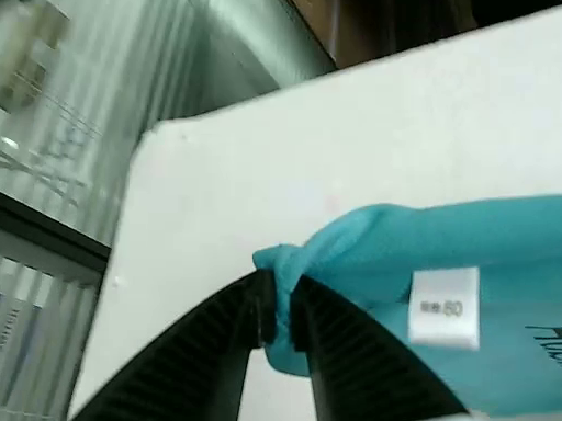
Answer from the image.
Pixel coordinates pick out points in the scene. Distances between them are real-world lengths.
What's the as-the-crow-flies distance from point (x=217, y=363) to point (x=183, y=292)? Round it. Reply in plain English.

I get 44 centimeters.

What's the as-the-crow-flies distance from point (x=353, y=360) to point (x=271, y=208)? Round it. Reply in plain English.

I get 42 centimeters.

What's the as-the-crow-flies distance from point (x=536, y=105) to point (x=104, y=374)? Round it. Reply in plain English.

I get 49 centimeters.

